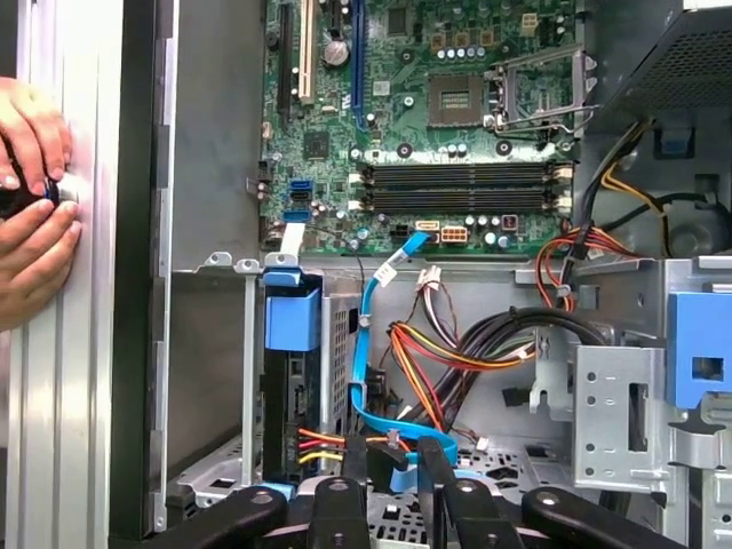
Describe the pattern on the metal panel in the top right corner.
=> A grid of small perforations
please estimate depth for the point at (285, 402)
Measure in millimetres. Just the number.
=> 226
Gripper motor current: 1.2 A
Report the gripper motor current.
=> The gripper motor current is 1.2 A.
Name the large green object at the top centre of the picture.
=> A computer motherboard
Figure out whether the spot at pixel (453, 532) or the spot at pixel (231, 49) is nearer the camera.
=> spot at pixel (453, 532)
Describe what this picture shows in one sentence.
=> An open desktop computer case with a green motherboard, cables and metal brackets is seen from above, with a black gripper at the bottom edge and a person's hands at the left.
